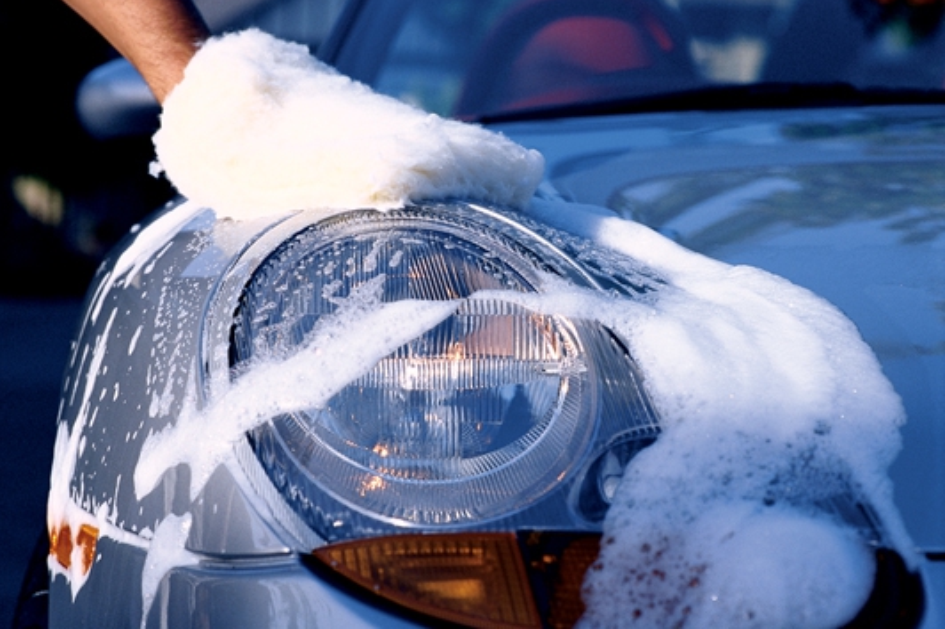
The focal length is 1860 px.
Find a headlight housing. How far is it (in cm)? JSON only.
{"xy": [444, 384], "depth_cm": 109.0}
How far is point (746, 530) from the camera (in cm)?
103.8
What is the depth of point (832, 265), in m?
1.229
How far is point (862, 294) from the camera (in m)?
1.191
